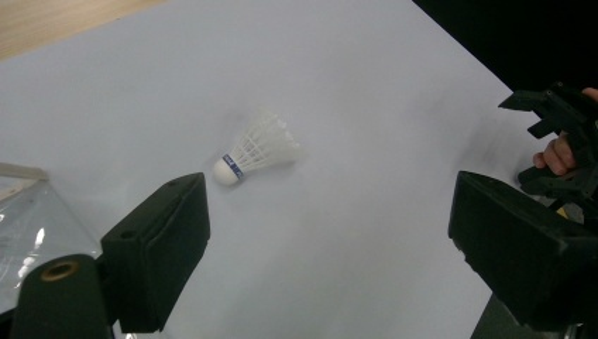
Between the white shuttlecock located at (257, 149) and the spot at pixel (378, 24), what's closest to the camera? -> white shuttlecock located at (257, 149)
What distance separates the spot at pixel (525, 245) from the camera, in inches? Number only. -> 2.7
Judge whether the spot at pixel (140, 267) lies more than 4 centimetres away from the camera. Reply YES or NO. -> YES
